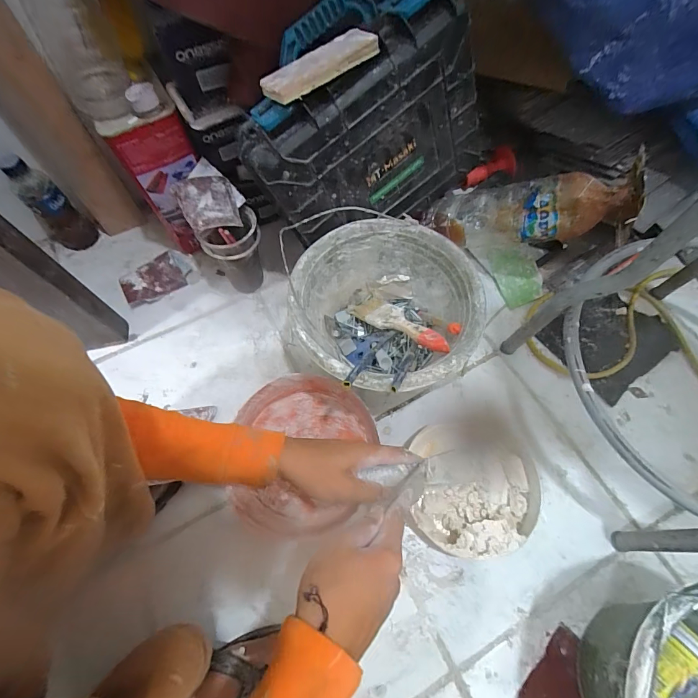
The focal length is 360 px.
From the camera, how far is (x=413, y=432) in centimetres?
54.9

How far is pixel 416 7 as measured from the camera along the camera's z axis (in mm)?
430

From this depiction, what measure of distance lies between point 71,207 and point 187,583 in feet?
2.119

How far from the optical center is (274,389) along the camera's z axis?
0.543 meters

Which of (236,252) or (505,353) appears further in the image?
(505,353)

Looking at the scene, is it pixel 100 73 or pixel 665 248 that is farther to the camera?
pixel 100 73

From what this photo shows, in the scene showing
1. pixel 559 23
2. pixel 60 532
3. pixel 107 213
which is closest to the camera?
pixel 60 532

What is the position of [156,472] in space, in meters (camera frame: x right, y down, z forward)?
(-0.193, 0.124, 0.365)

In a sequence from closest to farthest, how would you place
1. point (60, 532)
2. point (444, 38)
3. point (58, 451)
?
1. point (58, 451)
2. point (60, 532)
3. point (444, 38)

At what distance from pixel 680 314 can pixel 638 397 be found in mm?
188

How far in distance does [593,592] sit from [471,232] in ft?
1.728

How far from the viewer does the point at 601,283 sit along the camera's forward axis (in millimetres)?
412

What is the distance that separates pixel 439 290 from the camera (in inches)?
21.53

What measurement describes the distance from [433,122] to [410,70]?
0.078 metres

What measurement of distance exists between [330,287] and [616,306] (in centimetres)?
49.3

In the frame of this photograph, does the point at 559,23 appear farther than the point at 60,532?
Yes

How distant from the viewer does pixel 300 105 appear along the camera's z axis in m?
0.413

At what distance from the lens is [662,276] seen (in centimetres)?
63.5

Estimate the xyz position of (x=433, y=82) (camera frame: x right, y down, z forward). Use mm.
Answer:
(110, -347, 469)

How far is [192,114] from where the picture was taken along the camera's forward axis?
490mm

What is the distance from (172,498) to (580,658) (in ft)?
1.773

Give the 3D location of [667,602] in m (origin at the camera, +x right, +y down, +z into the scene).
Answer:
(0.277, 0.220, 0.317)

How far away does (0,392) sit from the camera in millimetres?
143
